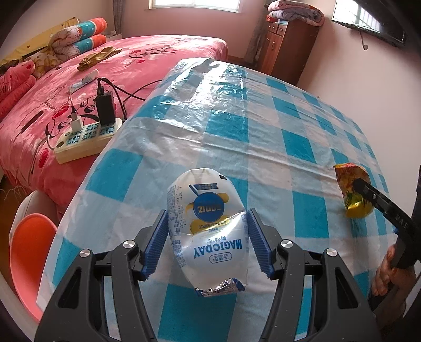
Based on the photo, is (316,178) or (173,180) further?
(316,178)

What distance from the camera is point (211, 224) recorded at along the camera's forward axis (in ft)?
0.354

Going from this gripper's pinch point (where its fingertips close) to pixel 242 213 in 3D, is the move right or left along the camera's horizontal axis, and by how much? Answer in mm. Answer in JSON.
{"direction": "right", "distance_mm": 26}

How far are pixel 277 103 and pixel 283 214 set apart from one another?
0.747ft

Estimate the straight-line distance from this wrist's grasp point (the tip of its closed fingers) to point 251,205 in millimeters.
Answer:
47

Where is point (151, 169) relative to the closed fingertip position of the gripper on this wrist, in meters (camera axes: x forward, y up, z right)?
(0.024, 0.037, -0.056)

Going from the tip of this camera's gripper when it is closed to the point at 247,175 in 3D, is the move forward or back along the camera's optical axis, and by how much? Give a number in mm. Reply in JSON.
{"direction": "forward", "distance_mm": 39}

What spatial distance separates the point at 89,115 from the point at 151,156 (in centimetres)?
36.3

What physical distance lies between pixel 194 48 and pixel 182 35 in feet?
2.697

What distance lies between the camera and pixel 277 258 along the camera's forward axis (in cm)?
6.7

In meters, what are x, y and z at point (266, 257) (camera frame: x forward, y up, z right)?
(0.073, -0.045, 0.031)

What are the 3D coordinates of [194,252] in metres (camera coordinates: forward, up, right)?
(0.092, -0.050, -0.009)

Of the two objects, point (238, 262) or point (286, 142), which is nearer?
point (238, 262)

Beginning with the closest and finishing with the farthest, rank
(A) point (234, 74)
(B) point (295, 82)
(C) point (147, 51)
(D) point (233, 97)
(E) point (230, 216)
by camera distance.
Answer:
(E) point (230, 216) < (D) point (233, 97) < (A) point (234, 74) < (C) point (147, 51) < (B) point (295, 82)

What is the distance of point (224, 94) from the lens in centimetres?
25.9

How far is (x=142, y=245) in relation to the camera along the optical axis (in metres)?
0.075

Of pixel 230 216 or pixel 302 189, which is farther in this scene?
pixel 302 189

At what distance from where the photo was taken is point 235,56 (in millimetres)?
2046

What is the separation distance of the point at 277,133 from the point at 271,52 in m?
1.683

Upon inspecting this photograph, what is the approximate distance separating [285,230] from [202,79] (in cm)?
29.2

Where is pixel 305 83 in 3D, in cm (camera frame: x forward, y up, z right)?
(113.0, 82.2, 90.5)

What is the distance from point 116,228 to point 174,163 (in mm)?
87

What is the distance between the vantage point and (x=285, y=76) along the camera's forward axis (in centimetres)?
127.4

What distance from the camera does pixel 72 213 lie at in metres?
0.116

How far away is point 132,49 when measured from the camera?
2.500 ft

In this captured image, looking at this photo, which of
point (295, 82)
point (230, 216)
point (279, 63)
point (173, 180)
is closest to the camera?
point (230, 216)

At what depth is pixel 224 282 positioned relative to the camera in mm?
80
